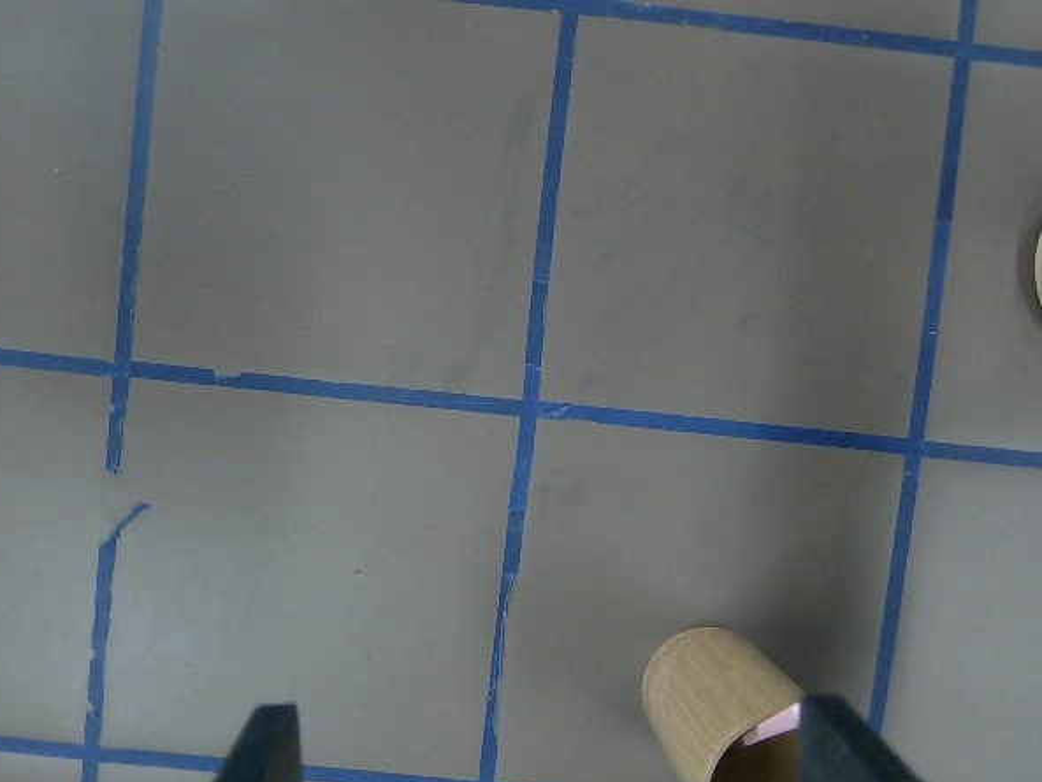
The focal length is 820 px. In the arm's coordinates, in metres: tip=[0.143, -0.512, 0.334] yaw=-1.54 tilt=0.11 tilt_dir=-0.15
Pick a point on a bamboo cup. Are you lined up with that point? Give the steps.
Bamboo cup: pixel (712, 686)
Spot straight below the gripper: (495, 516)
Gap right in the picture ≈ 0.109 m
Gap up in the picture ≈ -0.083 m
Picture right, in the arm's axes = (cos(yaw), sin(yaw)) = (cos(-1.54), sin(-1.54)) = (0.031, -1.000)
Picture up, in the arm's axes = (-sin(yaw), cos(yaw)) = (1.000, 0.031)
Move = gap right · picture right + gap up · picture up = 0.109 · (0.031, -1.000) + (-0.083) · (1.000, 0.031) = (-0.080, -0.112) m
Target = tip + move = (0.143, -0.512) + (-0.080, -0.112) = (0.063, -0.624) m
Distance to move = √((-0.080)² + (-0.112)²) = 0.138 m
Lined up (within 0.02 m)? 0.138 ≥ 0.02, so no
